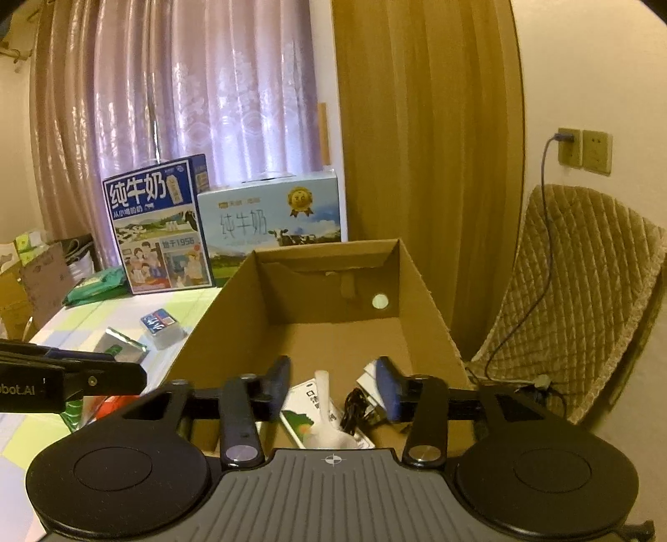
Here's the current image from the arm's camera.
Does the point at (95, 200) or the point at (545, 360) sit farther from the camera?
the point at (95, 200)
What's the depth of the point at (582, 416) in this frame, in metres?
approx. 0.432 m
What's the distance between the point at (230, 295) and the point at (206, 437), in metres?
approx. 0.167 m
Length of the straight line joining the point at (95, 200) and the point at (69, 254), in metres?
approx. 0.334 m
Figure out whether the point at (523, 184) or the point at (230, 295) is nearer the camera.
the point at (230, 295)
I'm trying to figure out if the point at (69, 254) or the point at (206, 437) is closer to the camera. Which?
the point at (206, 437)
